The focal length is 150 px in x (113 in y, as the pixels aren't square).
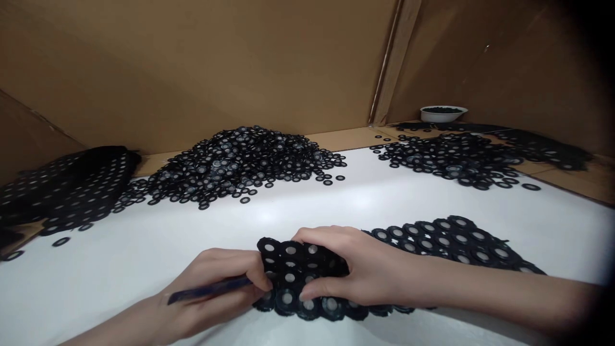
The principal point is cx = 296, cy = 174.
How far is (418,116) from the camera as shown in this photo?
562 millimetres

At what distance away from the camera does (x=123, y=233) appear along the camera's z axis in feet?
2.014

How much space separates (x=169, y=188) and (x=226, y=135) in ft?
0.686

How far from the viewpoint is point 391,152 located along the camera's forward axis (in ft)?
1.229

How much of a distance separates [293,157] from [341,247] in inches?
10.82

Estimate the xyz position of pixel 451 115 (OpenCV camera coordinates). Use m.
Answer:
(0.481, -0.242, 0.472)

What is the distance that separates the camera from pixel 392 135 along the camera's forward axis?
1.514 ft

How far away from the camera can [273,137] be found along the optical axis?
0.401 metres

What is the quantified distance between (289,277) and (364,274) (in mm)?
82

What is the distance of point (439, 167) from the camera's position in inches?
11.98

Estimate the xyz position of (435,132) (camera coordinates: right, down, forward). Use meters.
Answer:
(0.406, -0.163, 0.444)

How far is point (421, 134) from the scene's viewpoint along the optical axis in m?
0.440

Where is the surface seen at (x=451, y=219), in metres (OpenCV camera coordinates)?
(0.215, 0.084, 0.211)

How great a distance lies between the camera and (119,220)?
2.046 feet

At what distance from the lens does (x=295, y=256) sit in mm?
158
